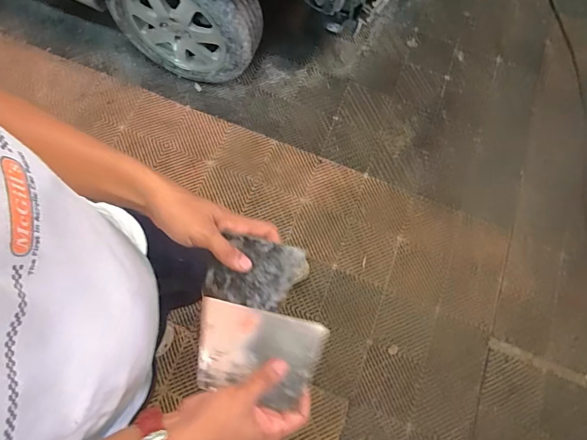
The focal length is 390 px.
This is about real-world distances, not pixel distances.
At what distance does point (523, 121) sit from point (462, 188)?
477 mm

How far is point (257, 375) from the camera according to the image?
1.504 ft

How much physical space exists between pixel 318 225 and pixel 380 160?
386 mm

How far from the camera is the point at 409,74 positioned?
1.78m

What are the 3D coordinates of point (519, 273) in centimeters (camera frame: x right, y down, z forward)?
(85.3, 19.5, 159.3)

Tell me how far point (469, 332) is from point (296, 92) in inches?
45.43

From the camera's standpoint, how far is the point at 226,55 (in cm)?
140.7

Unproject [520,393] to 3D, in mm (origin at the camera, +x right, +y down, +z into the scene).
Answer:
(789, 598, 1512)

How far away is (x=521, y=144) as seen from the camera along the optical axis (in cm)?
176.8

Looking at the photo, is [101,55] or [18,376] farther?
[101,55]

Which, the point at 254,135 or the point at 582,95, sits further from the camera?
the point at 582,95

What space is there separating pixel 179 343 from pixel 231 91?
3.335ft

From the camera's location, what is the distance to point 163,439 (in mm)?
389

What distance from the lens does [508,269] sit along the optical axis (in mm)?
1592

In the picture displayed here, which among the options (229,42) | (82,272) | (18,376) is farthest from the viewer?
(229,42)

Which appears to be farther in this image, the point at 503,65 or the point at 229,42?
the point at 503,65

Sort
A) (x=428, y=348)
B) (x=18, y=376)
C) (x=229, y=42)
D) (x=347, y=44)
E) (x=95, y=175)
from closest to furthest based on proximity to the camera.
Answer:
(x=18, y=376) < (x=95, y=175) < (x=229, y=42) < (x=428, y=348) < (x=347, y=44)

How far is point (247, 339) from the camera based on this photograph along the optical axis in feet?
1.58

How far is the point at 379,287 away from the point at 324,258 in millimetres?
226

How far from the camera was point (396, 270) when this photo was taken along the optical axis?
156.2 cm

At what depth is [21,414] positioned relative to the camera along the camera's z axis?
0.27m

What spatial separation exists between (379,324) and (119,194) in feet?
4.10

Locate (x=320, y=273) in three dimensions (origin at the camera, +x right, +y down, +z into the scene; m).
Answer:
(0.098, 0.194, 1.527)
